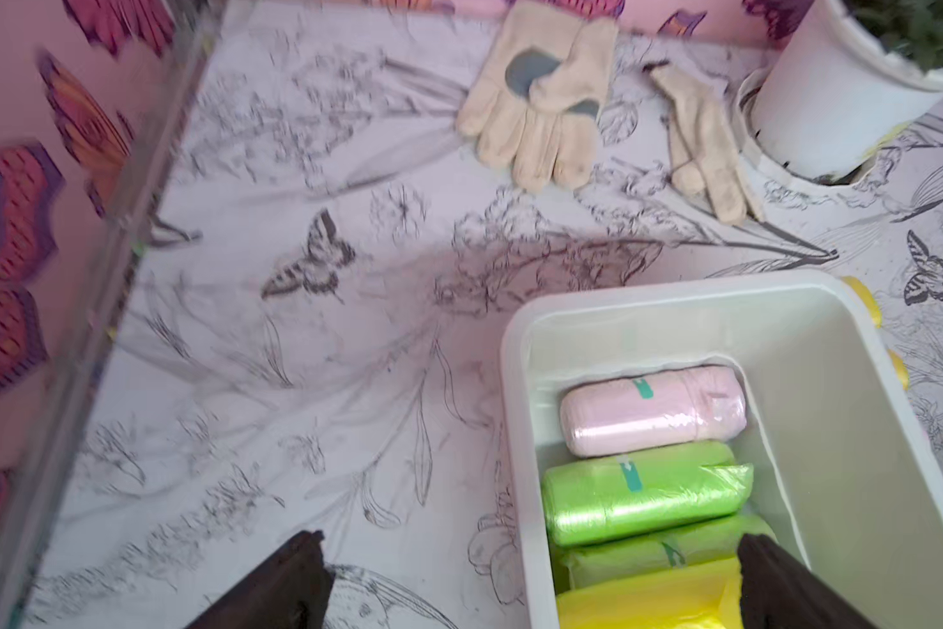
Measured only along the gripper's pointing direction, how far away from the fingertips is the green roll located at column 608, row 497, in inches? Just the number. 5.5
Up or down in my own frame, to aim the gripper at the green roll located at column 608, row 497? down
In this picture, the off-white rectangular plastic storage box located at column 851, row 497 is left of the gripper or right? right
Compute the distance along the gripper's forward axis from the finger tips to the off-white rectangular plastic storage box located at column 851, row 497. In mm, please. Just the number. 113
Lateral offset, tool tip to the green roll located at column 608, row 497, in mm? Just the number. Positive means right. 48
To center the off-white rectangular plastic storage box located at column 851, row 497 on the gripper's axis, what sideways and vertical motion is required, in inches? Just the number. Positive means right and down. (7.1, 4.3)
